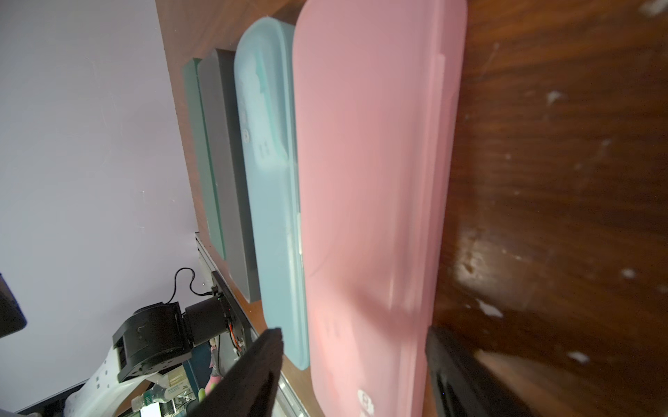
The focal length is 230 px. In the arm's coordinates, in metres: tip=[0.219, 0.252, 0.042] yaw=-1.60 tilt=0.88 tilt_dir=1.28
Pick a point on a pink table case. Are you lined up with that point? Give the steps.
Pink table case: pixel (368, 180)
Spot straight below the gripper: (368, 328)
Gap right in the image ≈ -0.002 m
Gap up in the image ≈ 0.061 m
Image right, in the arm's axes = (cos(yaw), sin(yaw)) = (cos(-1.60), sin(-1.60)) = (-0.029, -1.000)
Image up, in the arm's axes = (-sin(yaw), cos(yaw)) = (1.000, -0.029)
Move = gap right * image right + gap up * image up = -0.002 * (-0.029, -1.000) + 0.061 * (1.000, -0.029) = (0.061, 0.000) m
New position = tip + move = (0.219, 0.252) + (0.061, 0.000) = (0.280, 0.252) m
Distance to move = sqrt(0.061^2 + 0.000^2) = 0.061 m
Lined up (within 0.02 m)? 0.061 >= 0.02, so no
